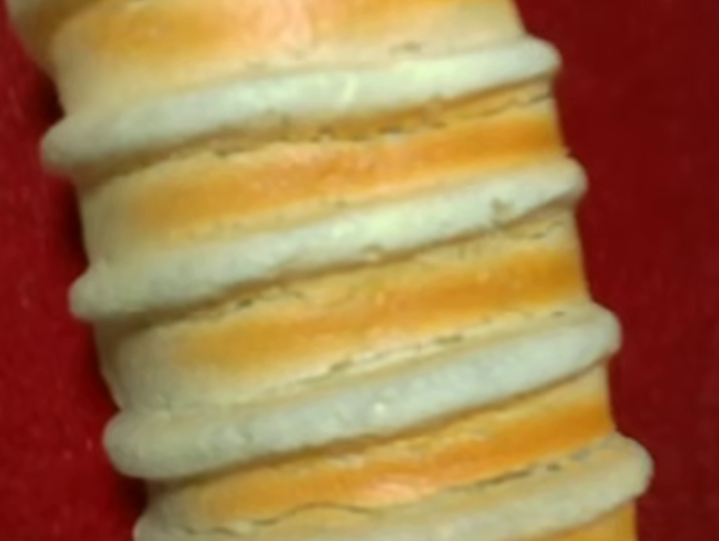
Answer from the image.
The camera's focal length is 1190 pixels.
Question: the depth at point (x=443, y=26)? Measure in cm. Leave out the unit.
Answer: 13.4

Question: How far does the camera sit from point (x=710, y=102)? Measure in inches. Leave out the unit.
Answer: 6.9

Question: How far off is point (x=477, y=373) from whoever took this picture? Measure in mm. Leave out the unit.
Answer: 127

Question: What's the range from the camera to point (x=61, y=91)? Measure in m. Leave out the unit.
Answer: 0.139

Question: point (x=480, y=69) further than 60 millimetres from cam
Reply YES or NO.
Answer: YES

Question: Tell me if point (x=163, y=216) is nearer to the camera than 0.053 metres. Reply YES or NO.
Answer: NO

